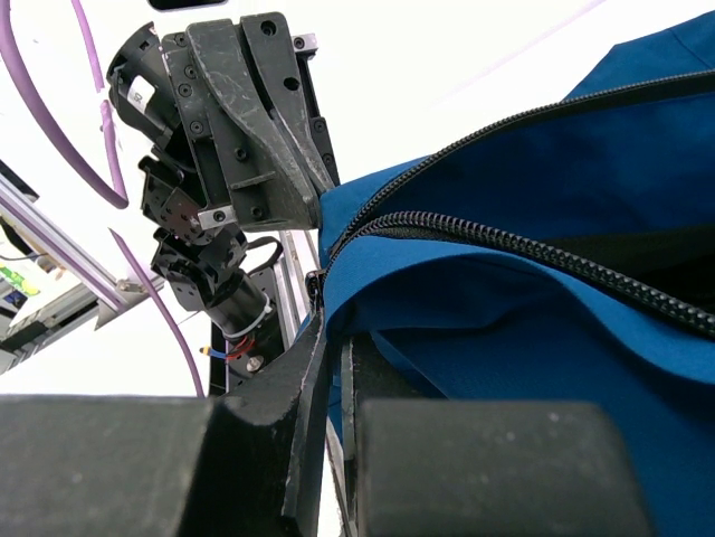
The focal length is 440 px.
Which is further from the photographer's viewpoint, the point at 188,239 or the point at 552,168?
the point at 188,239

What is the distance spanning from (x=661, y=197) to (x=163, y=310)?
1.312 feet

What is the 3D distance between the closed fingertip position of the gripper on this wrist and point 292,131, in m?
0.09

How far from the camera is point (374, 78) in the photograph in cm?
70.4

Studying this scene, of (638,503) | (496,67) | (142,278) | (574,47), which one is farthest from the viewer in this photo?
(496,67)

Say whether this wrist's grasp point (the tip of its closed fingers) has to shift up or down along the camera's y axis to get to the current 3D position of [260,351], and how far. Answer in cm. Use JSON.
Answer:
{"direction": "down", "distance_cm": 6.4}

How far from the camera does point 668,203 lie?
0.19 meters

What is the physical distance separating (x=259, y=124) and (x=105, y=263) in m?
0.66

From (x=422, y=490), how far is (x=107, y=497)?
0.02 meters

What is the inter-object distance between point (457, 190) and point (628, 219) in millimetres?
88

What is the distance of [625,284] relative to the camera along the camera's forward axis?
0.11m

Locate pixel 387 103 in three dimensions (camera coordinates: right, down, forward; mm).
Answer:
(49, -286, 727)

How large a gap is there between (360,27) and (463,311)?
25.82 inches

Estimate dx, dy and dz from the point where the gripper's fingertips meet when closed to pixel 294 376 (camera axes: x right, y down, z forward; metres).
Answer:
(-0.007, 0.004, -0.058)

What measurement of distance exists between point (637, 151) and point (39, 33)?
25.86 inches

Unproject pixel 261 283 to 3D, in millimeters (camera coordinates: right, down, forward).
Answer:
(-125, 11, 570)

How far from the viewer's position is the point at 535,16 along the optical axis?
71.4cm

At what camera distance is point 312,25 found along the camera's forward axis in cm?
64.6

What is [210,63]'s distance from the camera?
7.92 inches

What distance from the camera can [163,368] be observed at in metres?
0.54

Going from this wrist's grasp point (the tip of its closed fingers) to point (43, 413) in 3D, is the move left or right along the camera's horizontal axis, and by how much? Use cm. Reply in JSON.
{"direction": "left", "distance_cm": 1.8}

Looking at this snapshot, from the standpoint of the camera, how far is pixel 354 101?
71.4cm

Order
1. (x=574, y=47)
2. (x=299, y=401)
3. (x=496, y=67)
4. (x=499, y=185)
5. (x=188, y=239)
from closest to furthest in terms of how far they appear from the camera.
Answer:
(x=299, y=401)
(x=499, y=185)
(x=188, y=239)
(x=574, y=47)
(x=496, y=67)

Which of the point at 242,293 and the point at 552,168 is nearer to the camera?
the point at 552,168

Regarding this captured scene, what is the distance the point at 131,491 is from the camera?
0.098 feet

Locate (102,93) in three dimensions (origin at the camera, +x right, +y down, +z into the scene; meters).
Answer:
(-0.196, -0.139, 0.331)

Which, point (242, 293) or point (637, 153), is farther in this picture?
point (242, 293)
